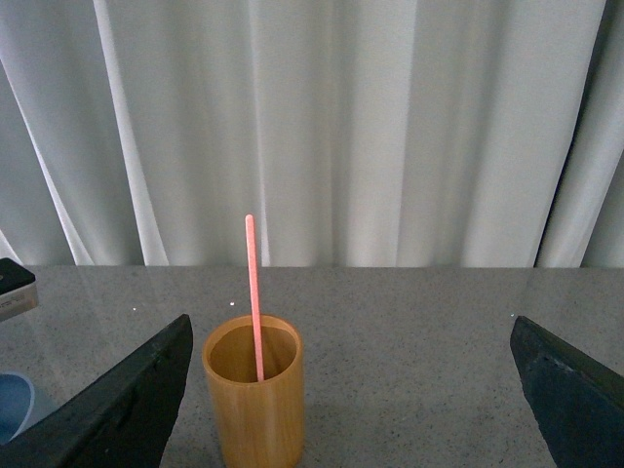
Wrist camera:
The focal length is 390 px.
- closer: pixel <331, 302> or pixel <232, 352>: pixel <232, 352>
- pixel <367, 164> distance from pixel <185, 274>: 33.9 centimetres
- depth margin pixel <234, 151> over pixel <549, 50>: 10.8 centimetres
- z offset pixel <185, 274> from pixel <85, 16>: 14.1 centimetres
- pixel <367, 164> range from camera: 56.1 centimetres
